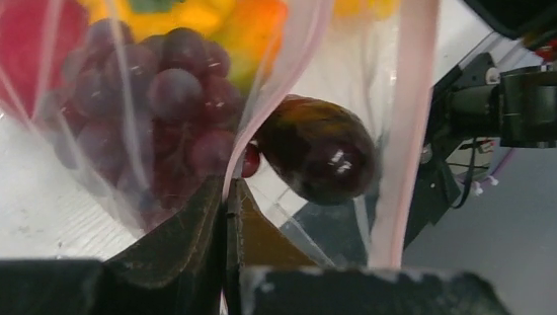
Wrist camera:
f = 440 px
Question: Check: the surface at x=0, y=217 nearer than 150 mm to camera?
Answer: no

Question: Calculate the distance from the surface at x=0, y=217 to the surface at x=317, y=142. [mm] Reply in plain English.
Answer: The segment joining the surface at x=0, y=217 and the surface at x=317, y=142 has a length of 259 mm.

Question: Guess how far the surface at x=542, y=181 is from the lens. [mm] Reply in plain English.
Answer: The surface at x=542, y=181 lies at roughly 682 mm from the camera.

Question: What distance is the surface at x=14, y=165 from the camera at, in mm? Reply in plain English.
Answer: Judging by eye, the surface at x=14, y=165 is 311 mm from the camera.

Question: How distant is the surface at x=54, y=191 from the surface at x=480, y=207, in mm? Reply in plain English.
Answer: In the real scene, the surface at x=480, y=207 and the surface at x=54, y=191 are separated by 520 mm, point to point.

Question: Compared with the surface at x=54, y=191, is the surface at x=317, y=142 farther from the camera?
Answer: no

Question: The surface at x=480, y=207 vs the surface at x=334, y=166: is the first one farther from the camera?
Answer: yes

